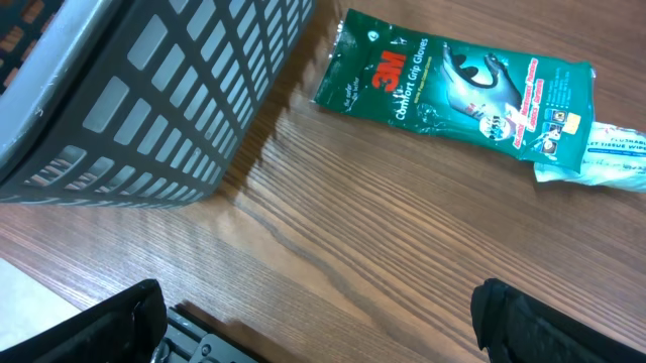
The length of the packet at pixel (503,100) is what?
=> ~30.0 cm.
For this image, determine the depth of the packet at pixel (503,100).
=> ~37.0 cm.
